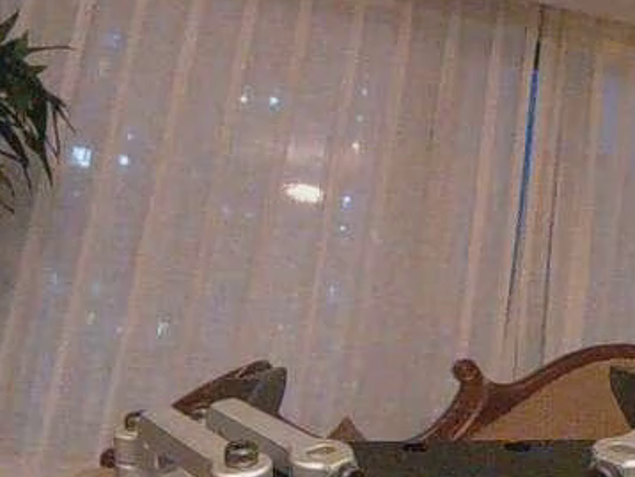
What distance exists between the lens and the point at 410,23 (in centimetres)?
268.0

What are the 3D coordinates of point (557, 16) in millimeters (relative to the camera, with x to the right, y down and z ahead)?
(990, -919, 2765)

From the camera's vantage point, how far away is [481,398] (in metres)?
1.95

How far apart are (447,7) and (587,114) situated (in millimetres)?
713

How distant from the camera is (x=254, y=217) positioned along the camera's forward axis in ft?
8.42

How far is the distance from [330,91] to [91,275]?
1.07m

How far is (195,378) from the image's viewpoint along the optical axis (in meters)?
2.50

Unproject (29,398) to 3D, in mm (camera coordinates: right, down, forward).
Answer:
(-938, 524, 2460)

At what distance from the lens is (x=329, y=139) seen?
2608 millimetres

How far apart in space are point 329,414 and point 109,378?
0.75 meters

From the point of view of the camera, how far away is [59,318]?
2.49 meters

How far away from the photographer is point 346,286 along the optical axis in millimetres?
2561

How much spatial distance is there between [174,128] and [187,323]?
694 millimetres

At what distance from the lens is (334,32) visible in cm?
265.6

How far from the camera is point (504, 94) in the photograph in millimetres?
2674

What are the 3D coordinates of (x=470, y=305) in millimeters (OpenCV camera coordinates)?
(575, 253, 2580)

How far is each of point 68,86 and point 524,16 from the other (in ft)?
5.72

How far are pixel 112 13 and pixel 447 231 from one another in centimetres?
145.3
